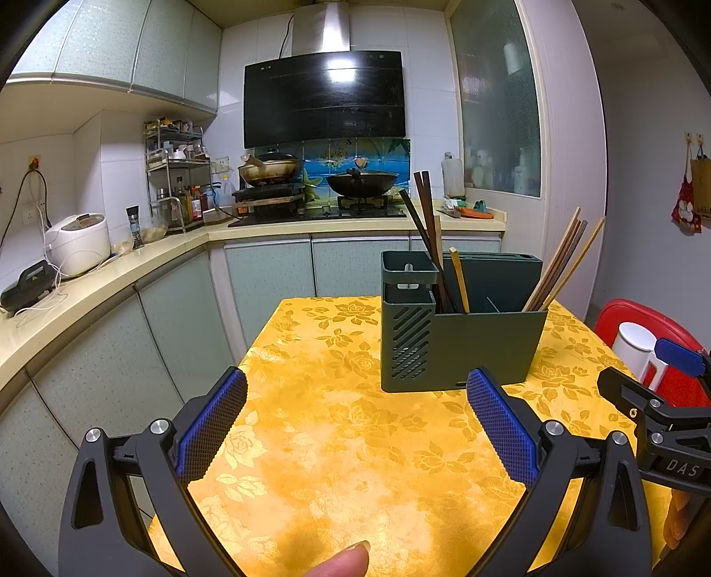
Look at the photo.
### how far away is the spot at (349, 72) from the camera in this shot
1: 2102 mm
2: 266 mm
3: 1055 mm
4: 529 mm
3

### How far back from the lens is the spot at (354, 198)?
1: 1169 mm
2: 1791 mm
1

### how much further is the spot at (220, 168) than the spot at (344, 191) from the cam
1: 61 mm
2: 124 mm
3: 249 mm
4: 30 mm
3

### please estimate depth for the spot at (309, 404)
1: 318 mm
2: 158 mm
1

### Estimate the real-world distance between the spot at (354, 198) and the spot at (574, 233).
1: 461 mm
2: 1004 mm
2

